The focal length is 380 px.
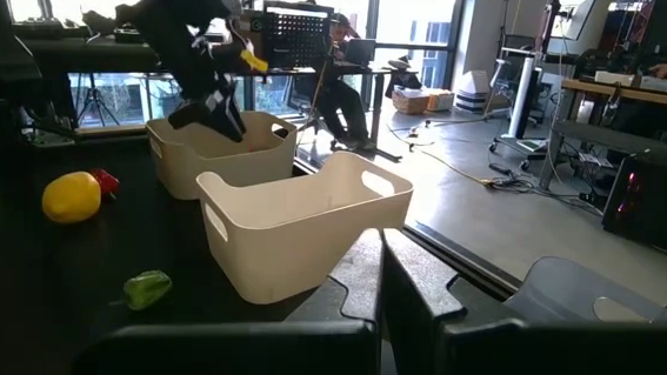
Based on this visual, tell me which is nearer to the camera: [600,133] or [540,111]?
[600,133]

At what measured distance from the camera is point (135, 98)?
294.5cm

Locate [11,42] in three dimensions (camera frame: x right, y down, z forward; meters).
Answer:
(-0.449, -0.202, 0.544)

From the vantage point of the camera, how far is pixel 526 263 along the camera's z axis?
6.525 ft

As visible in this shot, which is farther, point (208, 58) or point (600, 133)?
point (600, 133)

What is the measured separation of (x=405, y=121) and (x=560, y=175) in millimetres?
1979

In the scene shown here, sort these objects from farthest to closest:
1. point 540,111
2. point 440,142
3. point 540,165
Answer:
point 540,111 > point 440,142 > point 540,165

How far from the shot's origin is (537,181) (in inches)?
122.38

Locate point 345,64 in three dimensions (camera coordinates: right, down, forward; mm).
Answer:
(98, -988, 3034)

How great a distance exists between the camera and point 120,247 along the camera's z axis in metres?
0.402

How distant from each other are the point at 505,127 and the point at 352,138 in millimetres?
2384

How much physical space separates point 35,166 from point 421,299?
0.694 meters

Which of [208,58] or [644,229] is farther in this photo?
[644,229]

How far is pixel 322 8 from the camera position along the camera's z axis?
2.554 meters

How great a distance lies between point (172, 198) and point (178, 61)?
0.576 feet

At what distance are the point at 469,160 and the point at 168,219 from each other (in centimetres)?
340.0

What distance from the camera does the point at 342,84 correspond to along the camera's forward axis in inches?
131.37

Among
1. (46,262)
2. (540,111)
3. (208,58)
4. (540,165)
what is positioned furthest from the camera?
(540,111)

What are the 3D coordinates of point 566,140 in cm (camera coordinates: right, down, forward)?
(195.6, -39.5, 309.8)

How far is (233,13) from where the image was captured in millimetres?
462

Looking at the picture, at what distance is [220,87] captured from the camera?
0.524m

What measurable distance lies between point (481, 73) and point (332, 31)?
3.287 meters

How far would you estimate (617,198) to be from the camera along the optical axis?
236.2cm
